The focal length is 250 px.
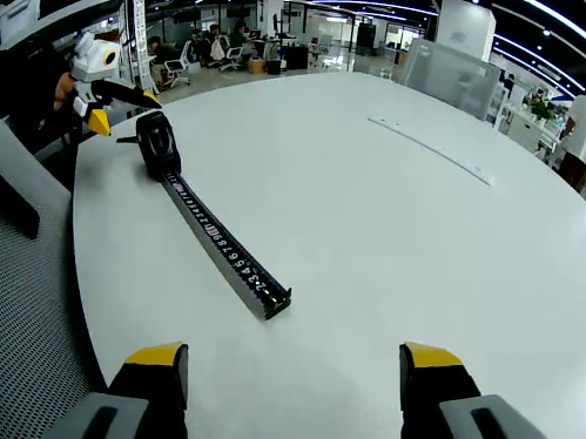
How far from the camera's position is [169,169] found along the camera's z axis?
0.306 metres

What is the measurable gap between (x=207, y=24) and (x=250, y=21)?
102.0 centimetres

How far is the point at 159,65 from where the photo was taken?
3.106m

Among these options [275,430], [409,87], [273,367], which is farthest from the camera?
[409,87]

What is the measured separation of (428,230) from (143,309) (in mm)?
307

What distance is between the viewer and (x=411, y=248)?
0.795 ft

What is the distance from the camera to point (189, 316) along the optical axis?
0.584 feet

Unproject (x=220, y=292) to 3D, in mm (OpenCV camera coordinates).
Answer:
(-61, 61, 197)

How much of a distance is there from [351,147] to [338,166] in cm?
7.5

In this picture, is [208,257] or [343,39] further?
[343,39]

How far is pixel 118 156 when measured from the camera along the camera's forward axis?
37.5 centimetres

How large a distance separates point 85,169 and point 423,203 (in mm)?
578

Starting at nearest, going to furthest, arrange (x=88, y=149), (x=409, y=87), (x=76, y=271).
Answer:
(x=76, y=271), (x=88, y=149), (x=409, y=87)

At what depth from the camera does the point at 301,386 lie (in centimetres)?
14.4

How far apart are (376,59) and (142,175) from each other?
6.021m

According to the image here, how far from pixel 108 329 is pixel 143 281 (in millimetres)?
59

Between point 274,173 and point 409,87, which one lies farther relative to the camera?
point 409,87

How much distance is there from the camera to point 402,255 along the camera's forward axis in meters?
0.235

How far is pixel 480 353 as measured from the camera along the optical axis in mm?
152

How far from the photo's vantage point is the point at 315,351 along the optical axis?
16.4 centimetres

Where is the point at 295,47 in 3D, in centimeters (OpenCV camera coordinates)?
(7.0, -332.4, 398.1)

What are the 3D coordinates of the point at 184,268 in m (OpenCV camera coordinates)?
(-0.100, 0.044, 0.212)

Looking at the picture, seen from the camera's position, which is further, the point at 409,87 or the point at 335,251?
the point at 409,87
